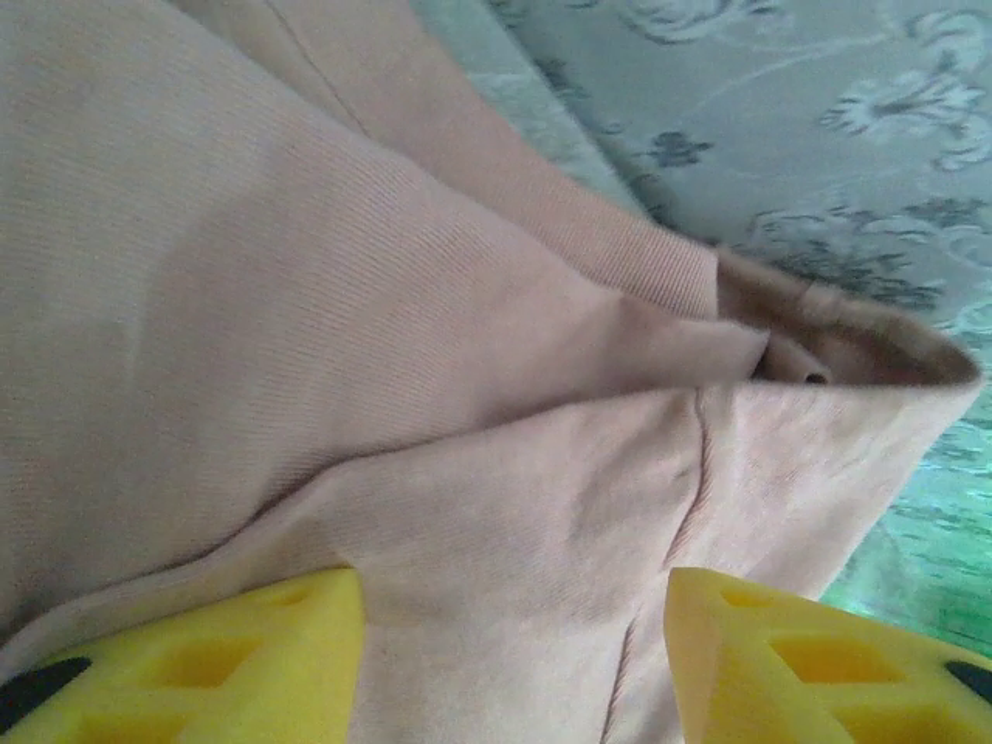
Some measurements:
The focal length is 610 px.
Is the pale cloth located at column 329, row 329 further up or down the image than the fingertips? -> up
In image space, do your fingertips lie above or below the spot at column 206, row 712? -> above
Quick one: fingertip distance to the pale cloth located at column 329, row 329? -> ~4.9 cm
